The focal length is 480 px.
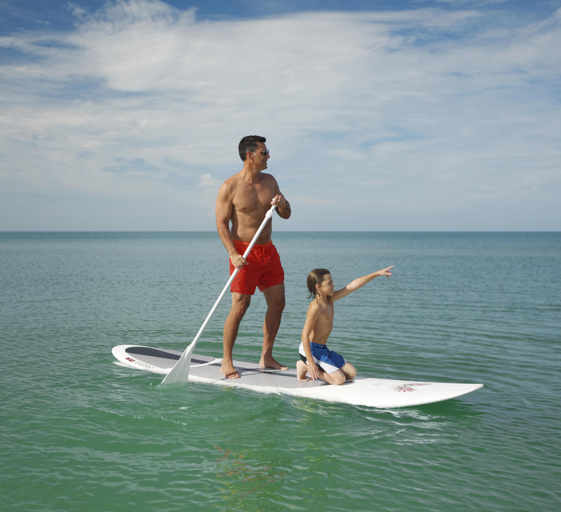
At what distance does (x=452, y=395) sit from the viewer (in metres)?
5.09

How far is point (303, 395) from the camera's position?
5.66 metres

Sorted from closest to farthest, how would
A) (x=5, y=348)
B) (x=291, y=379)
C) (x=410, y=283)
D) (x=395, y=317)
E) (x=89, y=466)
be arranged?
(x=89, y=466), (x=291, y=379), (x=5, y=348), (x=395, y=317), (x=410, y=283)

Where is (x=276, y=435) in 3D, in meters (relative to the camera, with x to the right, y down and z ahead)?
(-0.04, 1.75, 4.67)

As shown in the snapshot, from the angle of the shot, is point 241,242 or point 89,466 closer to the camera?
point 89,466

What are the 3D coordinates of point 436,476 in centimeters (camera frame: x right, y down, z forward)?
(129, 182, 394)

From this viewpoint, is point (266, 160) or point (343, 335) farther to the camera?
point (343, 335)

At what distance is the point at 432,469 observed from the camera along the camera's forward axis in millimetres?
4035

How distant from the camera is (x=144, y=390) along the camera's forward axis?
236 inches

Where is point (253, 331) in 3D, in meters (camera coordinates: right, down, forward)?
(-0.57, 1.59, 10.09)

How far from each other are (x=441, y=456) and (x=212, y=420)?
90.3 inches

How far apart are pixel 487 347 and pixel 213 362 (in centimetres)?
531

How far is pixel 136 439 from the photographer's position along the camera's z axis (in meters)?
4.51

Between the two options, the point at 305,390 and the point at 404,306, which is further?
the point at 404,306

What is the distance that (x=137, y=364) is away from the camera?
6887 mm

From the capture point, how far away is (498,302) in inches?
599

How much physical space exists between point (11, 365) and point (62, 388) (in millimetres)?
1631

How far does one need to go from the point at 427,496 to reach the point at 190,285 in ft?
54.9

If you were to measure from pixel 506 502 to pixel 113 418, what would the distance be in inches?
147

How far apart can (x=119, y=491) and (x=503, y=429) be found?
12.3 ft

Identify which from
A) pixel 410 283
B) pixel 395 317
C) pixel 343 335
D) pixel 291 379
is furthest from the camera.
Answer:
pixel 410 283

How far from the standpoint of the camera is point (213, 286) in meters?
19.6

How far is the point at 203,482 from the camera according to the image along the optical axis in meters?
3.81
